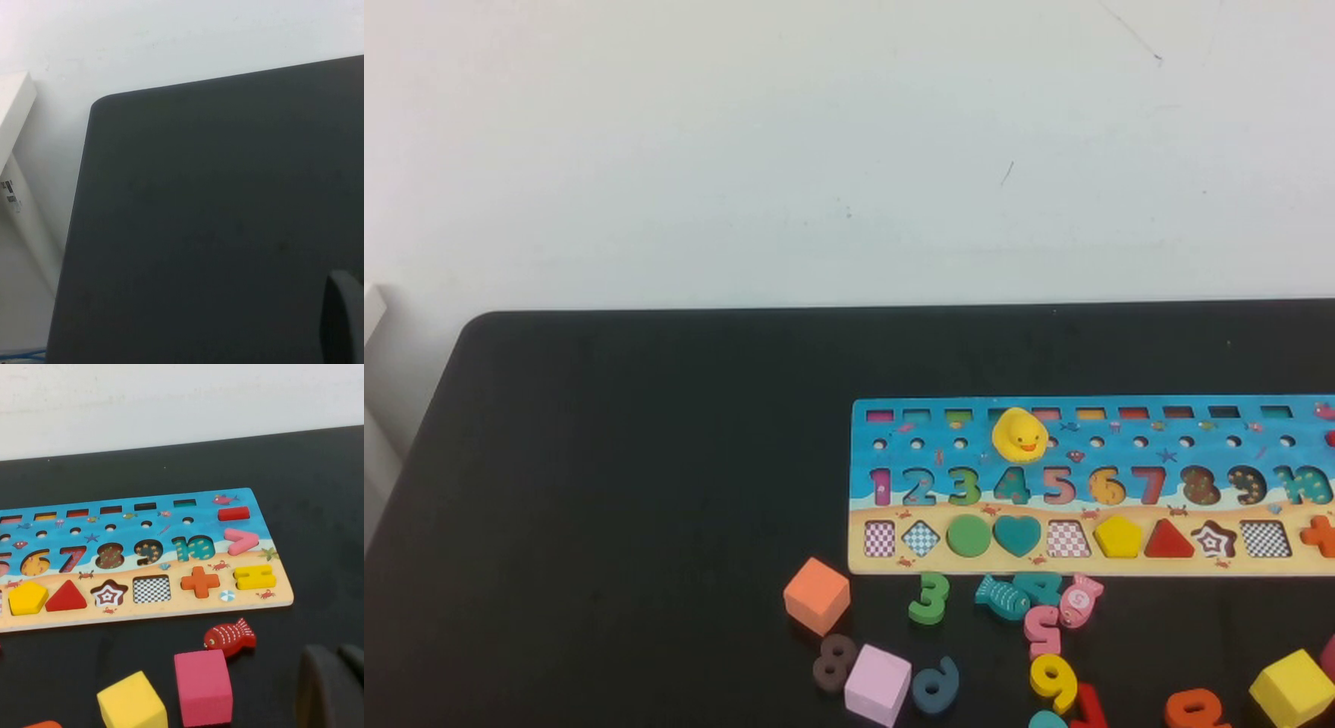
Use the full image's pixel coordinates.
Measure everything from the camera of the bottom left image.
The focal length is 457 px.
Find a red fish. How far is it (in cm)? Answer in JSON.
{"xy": [229, 637], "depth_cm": 40.4}
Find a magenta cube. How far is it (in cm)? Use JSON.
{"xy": [204, 686], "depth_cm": 33.7}
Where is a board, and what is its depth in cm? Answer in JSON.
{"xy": [265, 592], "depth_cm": 44.8}
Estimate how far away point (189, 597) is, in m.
0.450
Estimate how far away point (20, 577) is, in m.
0.476
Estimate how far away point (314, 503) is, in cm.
55.0
